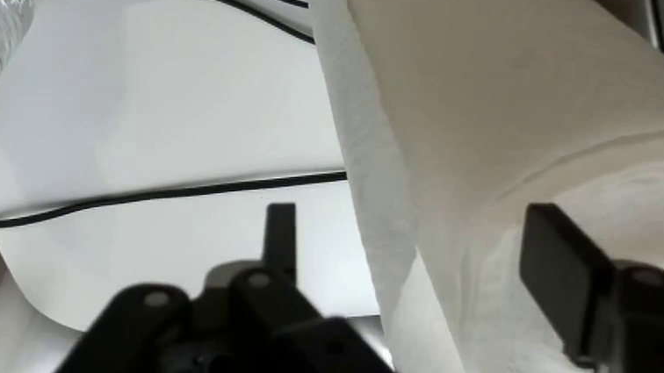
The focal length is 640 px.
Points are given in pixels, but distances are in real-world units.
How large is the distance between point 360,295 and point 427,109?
44.0 centimetres

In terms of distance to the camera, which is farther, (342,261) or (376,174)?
(342,261)

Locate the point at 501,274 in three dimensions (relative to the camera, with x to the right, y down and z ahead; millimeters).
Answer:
(50, 26, 195)

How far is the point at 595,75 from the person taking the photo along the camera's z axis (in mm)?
207

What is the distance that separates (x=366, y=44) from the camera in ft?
0.980

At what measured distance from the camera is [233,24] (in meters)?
0.451

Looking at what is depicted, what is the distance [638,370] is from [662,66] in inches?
5.85

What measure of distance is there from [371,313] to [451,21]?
0.461m

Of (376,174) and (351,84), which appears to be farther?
(351,84)

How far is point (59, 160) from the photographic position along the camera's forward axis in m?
0.518

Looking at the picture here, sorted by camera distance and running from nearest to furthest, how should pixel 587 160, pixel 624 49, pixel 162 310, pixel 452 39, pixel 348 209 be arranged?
pixel 162 310 → pixel 587 160 → pixel 624 49 → pixel 452 39 → pixel 348 209

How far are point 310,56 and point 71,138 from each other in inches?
8.03

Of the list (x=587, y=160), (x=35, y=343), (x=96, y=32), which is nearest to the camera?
(x=587, y=160)

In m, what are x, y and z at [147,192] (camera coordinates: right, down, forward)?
(-0.159, 0.005, 0.547)

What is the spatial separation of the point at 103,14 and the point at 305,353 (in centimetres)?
40.4

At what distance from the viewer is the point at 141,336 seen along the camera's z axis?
103 mm

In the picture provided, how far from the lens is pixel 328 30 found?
349 millimetres

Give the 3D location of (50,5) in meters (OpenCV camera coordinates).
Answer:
(-0.194, -0.125, 0.430)

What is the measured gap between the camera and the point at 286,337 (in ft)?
0.323

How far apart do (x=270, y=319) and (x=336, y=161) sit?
1.416ft

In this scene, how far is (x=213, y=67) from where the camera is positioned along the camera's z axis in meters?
0.472

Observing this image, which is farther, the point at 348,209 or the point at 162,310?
the point at 348,209

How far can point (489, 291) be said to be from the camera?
0.654 ft
